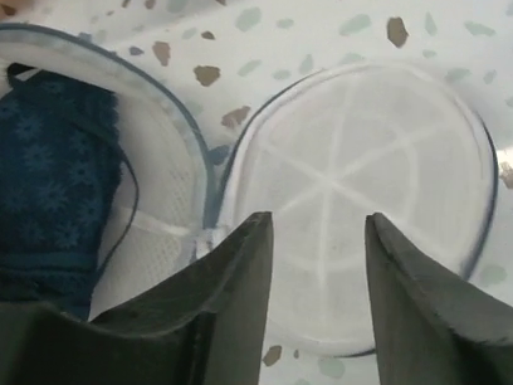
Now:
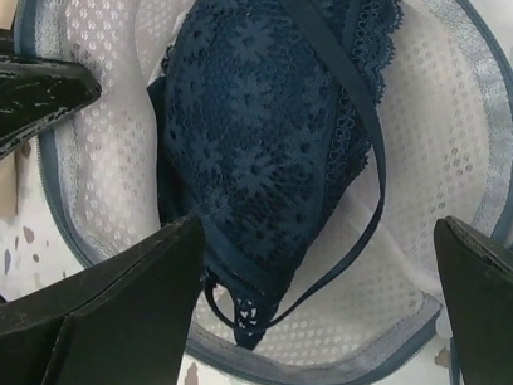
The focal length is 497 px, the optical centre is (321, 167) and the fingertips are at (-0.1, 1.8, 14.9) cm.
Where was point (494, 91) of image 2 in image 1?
[174, 113]
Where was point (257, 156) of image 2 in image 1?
[52, 186]
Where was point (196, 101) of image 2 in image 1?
out of view
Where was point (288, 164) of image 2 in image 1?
[74, 183]
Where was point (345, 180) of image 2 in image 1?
[112, 183]
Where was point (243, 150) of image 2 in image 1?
[42, 187]
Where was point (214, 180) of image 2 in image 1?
[24, 216]
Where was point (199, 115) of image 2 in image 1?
[3, 179]
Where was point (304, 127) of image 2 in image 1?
[78, 161]
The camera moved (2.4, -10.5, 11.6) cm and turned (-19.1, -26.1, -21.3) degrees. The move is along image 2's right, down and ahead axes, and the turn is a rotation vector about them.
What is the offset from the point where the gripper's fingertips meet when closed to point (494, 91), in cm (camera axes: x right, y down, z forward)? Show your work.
In image 1: (174, 113)
Lens distortion: small
With the camera's turn undone = (174, 113) rotated by (19.1, 26.1, 21.3) degrees = (465, -76)
Disparity in y = -76 - 91 = -167 px
Pixels from centre = -76 - 167 = -243 px
Depth = (focal length * move down - pixels from centre * move ahead) / disparity = (497 * (-10.5) - (-243) * 11.6) / (-167) = (-5218.5 - (-2818.8)) / (-167) = -2399.7 / (-167) = 14.4 cm
Right of the camera = (x - centre x) * depth / focal length = (494 - 321) * 14.4 / 497 = 5.0 cm
Down from the camera = (y - centre y) * depth / focal length = (91 - 167) * 14.4 / 497 = -2.2 cm
From the fingertips = (right, down, depth) - fingertips = (5.0, -2.2, 14.4) - (-0.1, 1.8, 14.9) = (5.1, -4.0, -0.5) cm
Between the fingers? no
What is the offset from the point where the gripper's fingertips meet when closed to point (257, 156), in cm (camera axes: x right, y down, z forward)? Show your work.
In image 1: (52, 186)
Lens distortion: small
With the camera's turn undone = (52, 186) rotated by (19.1, 26.1, 21.3) degrees = (330, -30)
Disparity in y = -30 - 156 = -186 px
Pixels from centre = -30 - 167 = -197 px
Depth = (focal length * move down - pixels from centre * move ahead) / disparity = (497 * (-10.5) - (-197) * 11.6) / (-186) = (-5218.5 - (-2285.2)) / (-186) = -2933.3 / (-186) = 15.8 cm
Right of the camera = (x - centre x) * depth / focal length = (257 - 321) * 15.8 / 497 = -2.0 cm
Down from the camera = (y - centre y) * depth / focal length = (156 - 167) * 15.8 / 497 = -0.3 cm
From the fingertips = (right, down, depth) - fingertips = (-2.0, -0.3, 15.8) - (-0.1, 1.8, 14.9) = (-1.9, -2.1, 0.9) cm
Between the fingers? no
